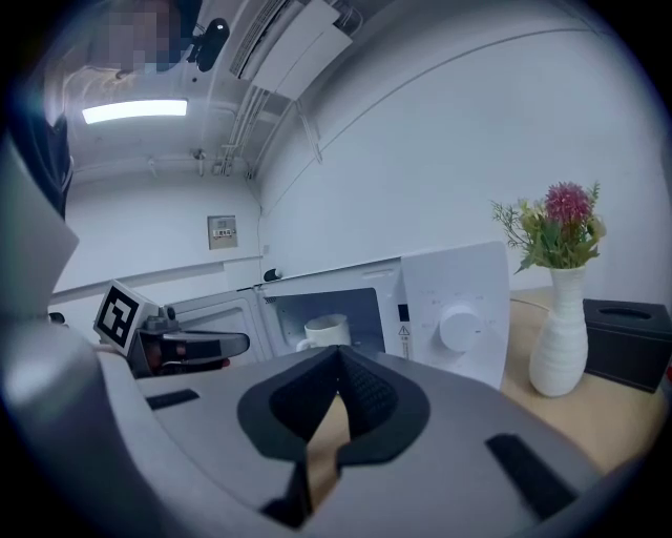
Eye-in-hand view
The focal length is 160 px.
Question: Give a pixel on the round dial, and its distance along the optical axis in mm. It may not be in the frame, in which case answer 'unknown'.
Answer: (459, 328), 109 mm

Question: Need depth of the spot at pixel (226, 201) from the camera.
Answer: 2363 mm, roughly.

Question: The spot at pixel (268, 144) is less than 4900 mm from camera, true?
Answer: Yes.

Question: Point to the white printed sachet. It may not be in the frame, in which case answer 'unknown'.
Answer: unknown

